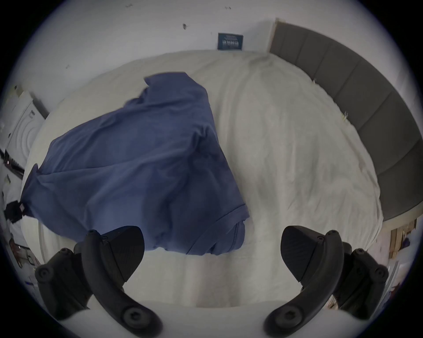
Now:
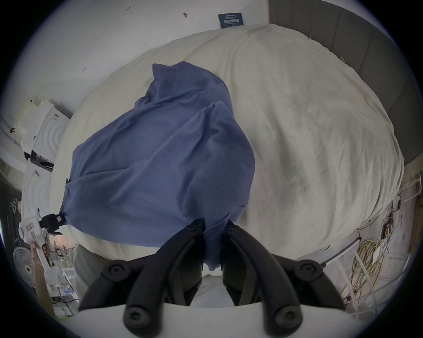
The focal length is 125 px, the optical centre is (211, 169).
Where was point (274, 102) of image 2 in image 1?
[276, 202]
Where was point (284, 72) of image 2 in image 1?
[292, 143]
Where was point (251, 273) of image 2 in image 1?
on the gripper
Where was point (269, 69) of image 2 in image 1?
[275, 137]
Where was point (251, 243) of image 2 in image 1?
on the gripper
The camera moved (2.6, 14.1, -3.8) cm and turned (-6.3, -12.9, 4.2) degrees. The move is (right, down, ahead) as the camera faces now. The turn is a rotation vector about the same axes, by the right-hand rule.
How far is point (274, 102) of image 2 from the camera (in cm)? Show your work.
Same point in image 1: (276, 202)
Lens distortion: too large to triangulate
Depth by eye ~ 18.3 cm
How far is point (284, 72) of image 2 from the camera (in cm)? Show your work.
Same point in image 1: (292, 143)
Lens distortion: too large to triangulate
Depth by eye ~ 19.9 cm
